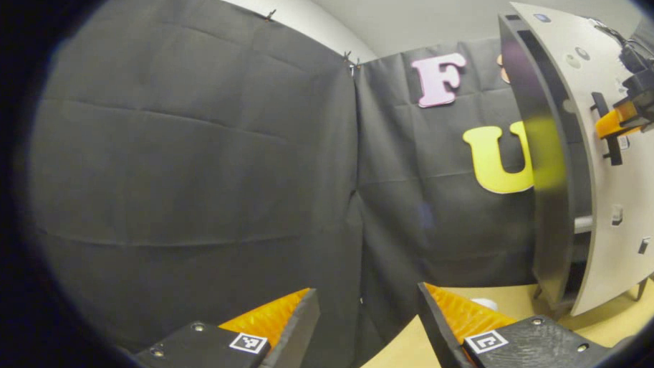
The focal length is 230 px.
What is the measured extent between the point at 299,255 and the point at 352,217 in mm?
341

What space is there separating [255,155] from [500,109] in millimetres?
1007

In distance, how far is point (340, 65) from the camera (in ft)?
3.929

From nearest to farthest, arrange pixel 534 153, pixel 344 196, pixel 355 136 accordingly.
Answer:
1. pixel 534 153
2. pixel 344 196
3. pixel 355 136

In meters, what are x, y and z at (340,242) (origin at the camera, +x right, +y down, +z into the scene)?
(0.051, 0.279, 0.928)

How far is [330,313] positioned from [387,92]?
1209 mm

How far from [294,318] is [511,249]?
0.944m

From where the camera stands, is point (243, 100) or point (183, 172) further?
point (243, 100)

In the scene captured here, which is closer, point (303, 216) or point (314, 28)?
point (303, 216)

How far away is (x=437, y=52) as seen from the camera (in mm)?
945

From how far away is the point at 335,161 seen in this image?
1.005 metres

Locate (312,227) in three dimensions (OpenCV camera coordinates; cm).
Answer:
(-5.7, 18.2, 84.7)

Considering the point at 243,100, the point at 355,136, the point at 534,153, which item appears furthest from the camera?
the point at 355,136

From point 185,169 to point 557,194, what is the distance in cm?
92.9

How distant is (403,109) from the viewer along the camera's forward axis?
100.7 centimetres

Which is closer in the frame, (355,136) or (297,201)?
(297,201)

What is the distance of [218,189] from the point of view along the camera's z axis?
628 mm

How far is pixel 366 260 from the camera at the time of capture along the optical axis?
3.393 ft

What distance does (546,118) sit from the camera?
1.014 feet

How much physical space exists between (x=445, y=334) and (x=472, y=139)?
94.7 cm

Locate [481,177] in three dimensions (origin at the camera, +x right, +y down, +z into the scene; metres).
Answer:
(0.605, -0.023, 0.755)

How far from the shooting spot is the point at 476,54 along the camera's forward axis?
80.8 centimetres

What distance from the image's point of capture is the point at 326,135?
3.270 feet
